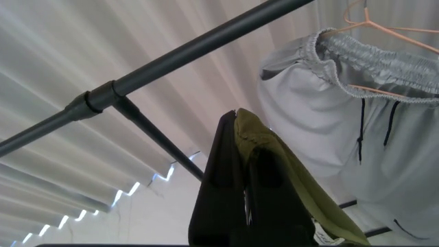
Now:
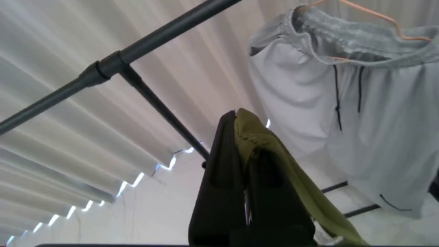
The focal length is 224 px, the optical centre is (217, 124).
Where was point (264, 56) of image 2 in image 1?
[278, 81]
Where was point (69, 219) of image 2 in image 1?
[61, 229]
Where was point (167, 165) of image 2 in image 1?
[164, 175]
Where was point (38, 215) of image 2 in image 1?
[28, 225]
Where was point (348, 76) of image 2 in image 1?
[378, 108]
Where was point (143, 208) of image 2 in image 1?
[139, 220]
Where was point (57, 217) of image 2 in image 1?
[49, 227]
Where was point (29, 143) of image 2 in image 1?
[19, 153]
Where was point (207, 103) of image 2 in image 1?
[208, 113]
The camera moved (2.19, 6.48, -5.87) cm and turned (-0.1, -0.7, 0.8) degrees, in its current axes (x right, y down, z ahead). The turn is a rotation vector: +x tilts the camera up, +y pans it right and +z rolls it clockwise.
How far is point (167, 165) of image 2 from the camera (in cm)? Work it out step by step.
Match in image 1: (164, 175)
Lens distortion: small
With the camera's turn undone = (164, 175) rotated by (0.1, 0.7, -0.8) degrees = (168, 175)
Disparity in y = 175 − 165 = 10 px
Pixels from centre = 175 − 124 = 51 px
Depth = (focal length × move down − pixels from centre × move ahead) / disparity = (224 × 6.48 − 51 × (-5.87)) / 10 = (1451.52 − (-299.37)) / 10 = 1750.89 / 10 = 175.1 cm
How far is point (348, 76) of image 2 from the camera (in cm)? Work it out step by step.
Match in image 1: (378, 108)
Lens distortion: small
With the camera's turn undone = (378, 108) rotated by (0.1, 0.7, -0.8) degrees = (382, 105)
Disparity in x = 382 − 348 = 34 px
Pixels from centre = 382 − 217 = 165 px
Depth = (focal length × move right − pixels from centre × move ahead) / disparity = (224 × 2.19 − 165 × (-5.87)) / 34 = (490.56 − (-968.55)) / 34 = 1459.11 / 34 = 42.9 cm
